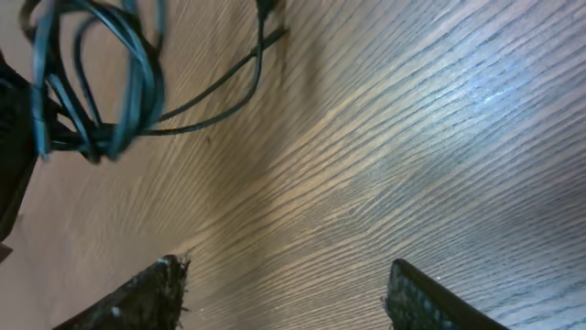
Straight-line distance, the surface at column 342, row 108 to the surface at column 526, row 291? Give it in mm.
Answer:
The distance is about 163mm.
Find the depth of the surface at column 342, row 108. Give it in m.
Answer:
Around 0.228m.
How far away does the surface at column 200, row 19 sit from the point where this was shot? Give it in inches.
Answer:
Estimated at 12.3in.
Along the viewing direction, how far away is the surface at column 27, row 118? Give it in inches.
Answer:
The depth is 6.2in.
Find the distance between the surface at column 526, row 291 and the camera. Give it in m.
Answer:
I'd say 0.173m.
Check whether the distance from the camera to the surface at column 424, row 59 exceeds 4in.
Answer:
yes
